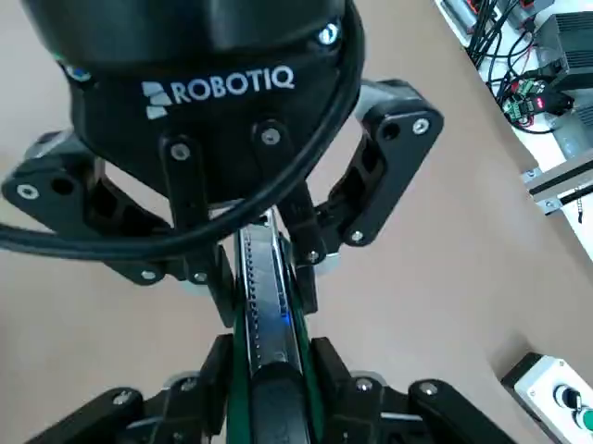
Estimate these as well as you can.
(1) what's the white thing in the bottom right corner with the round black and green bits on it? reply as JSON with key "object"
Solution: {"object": "control box with buttons"}
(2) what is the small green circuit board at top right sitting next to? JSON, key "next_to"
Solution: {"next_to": "black cables"}
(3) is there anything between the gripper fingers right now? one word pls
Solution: Yes
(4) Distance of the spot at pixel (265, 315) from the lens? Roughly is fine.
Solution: 0.14 m
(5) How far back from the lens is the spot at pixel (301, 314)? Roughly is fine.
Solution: 0.15 m
